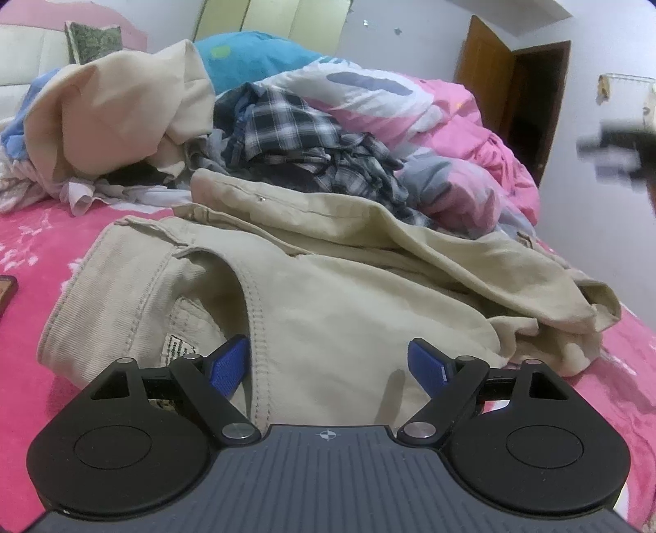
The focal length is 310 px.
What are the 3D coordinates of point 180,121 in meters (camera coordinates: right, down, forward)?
(-0.223, -0.222, 0.384)

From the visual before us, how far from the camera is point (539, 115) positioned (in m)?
1.784

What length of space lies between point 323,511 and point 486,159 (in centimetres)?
109.6

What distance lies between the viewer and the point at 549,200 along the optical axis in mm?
1691

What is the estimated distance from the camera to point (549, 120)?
5.487 feet

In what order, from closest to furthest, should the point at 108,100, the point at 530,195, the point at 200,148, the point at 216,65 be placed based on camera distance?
1. the point at 108,100
2. the point at 200,148
3. the point at 216,65
4. the point at 530,195

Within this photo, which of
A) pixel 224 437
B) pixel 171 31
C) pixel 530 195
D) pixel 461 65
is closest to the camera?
pixel 224 437

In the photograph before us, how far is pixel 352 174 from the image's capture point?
0.471 m

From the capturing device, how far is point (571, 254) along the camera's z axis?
4.768ft

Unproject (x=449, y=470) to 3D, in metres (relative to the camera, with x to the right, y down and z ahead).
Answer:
(0.025, 0.041, 0.049)

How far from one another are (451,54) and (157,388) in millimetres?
2964

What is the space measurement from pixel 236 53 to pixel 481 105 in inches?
90.18

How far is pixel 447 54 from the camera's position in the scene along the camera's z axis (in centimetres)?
204.9

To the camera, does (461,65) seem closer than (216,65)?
No

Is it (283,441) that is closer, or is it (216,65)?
(283,441)

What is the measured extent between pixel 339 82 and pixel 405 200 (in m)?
0.276

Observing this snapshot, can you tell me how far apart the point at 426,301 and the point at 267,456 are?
6.73 inches

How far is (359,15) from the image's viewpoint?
1.886m

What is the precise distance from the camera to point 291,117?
1.506 feet

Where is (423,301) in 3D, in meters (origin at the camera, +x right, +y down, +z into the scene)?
(0.065, 0.022, 0.204)

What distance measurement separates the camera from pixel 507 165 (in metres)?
0.946

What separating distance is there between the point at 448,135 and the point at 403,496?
88.8 centimetres

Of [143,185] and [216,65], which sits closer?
[143,185]
